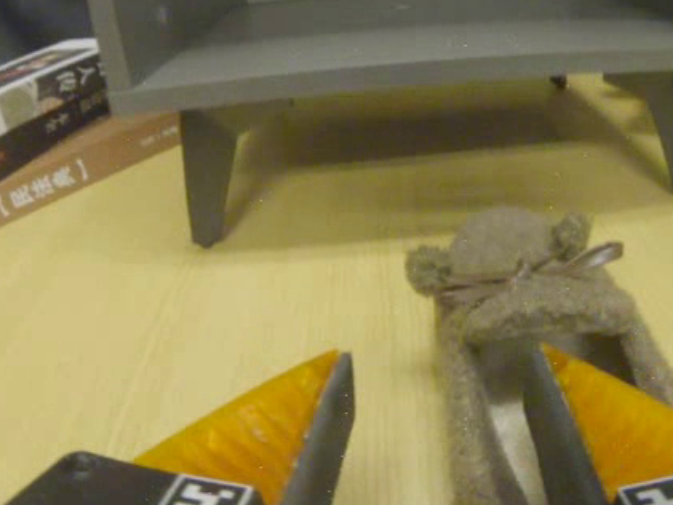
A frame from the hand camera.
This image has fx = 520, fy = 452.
> the depth at the table at (32, 341)?
around 30.1 cm
> Relative to the camera, is the point at (504, 51) nearer than the point at (416, 99)?
yes
> How far is the point at (32, 58) from where the picture was taken?
around 49.5 cm
> Say the depth of the point at (326, 384).
around 14.3 cm
> Need depth of the point at (603, 304) from the camera.
around 17.2 cm
